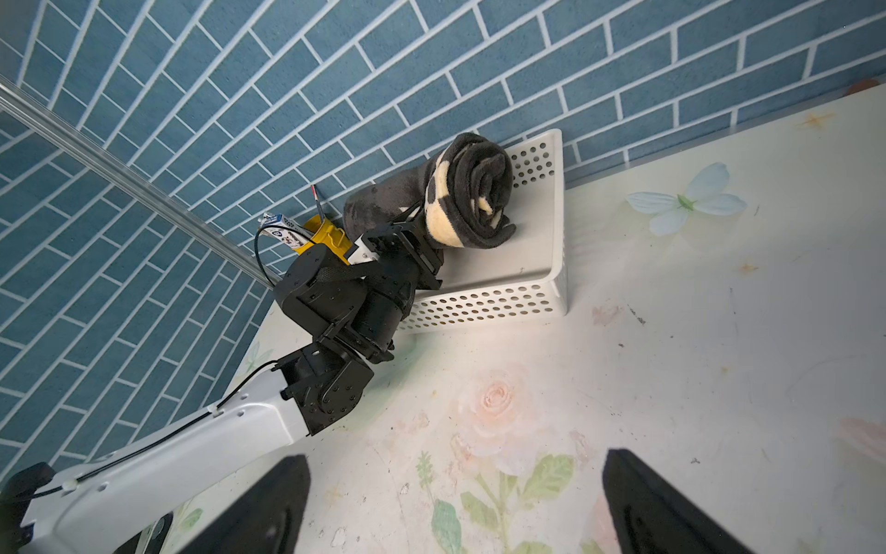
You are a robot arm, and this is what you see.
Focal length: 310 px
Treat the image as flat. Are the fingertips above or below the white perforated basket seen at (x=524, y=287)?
below

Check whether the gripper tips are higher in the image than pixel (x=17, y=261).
no

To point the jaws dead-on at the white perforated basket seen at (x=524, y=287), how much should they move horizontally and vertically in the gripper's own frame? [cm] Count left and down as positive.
[-8.5, 6.8]

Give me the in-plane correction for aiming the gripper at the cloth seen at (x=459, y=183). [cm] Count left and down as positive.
[-1.4, -2.6]

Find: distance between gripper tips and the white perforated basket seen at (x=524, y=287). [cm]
26.5

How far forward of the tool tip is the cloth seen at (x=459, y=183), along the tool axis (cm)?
29.9

